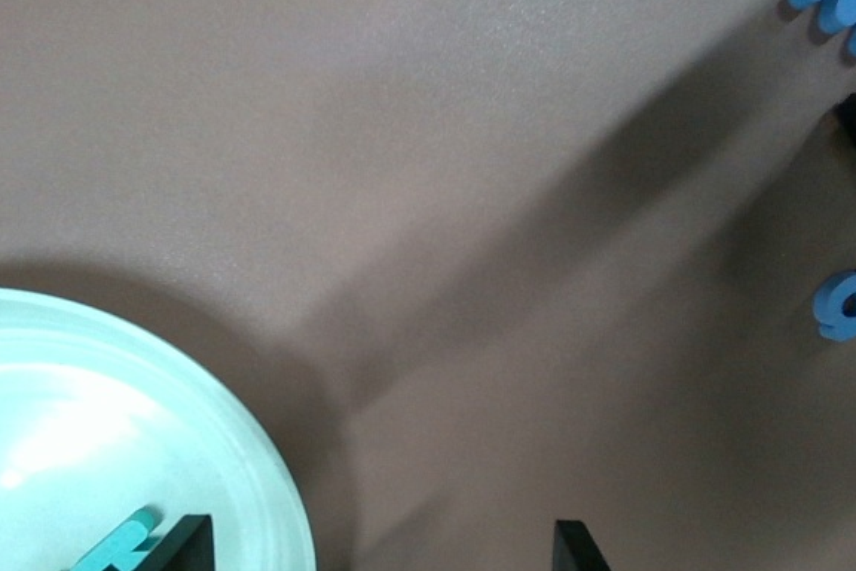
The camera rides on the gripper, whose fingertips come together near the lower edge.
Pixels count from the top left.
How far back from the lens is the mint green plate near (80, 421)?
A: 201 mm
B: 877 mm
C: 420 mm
A: 201 mm
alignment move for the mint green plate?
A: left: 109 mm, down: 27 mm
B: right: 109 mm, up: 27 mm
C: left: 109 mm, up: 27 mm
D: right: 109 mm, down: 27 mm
C: left: 109 mm, up: 27 mm
